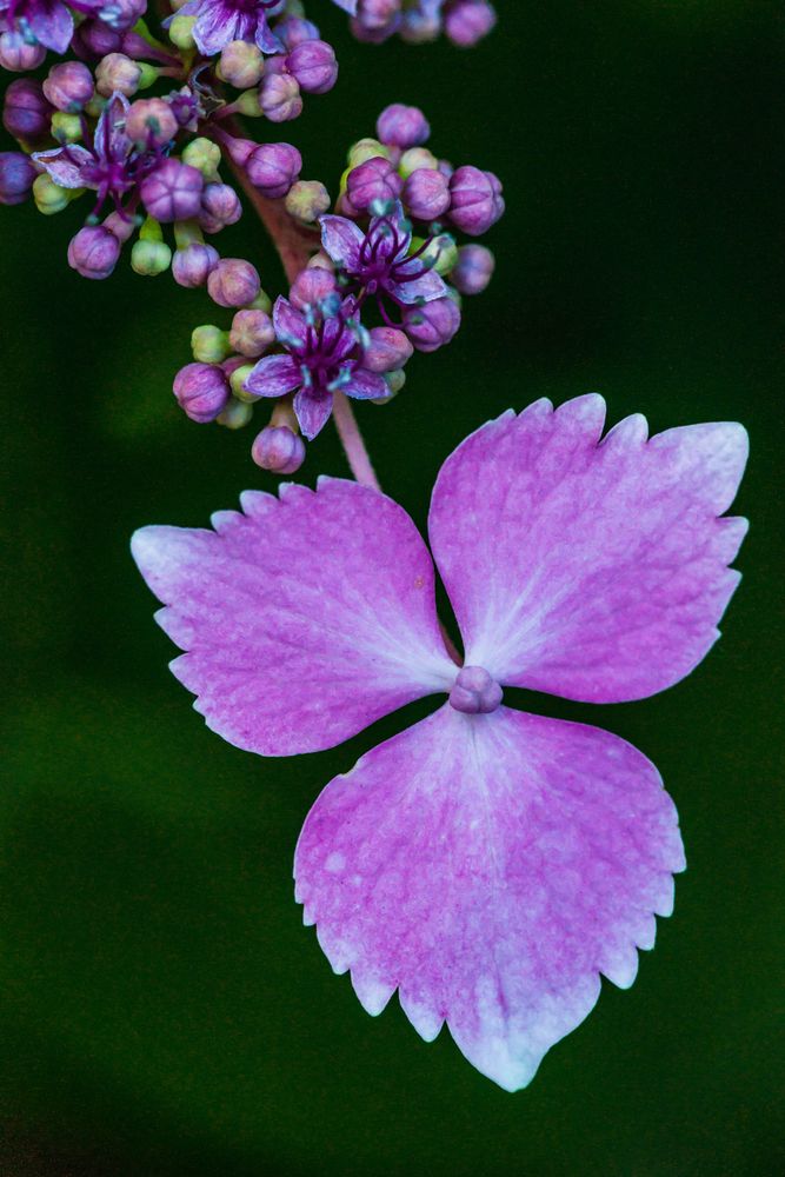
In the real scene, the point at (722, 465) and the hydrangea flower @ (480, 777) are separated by 0.026 metres, point to point.
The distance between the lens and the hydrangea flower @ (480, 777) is 0.131 metres.
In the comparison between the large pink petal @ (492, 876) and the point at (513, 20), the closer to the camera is the large pink petal @ (492, 876).
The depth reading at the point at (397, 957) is 0.131 metres.
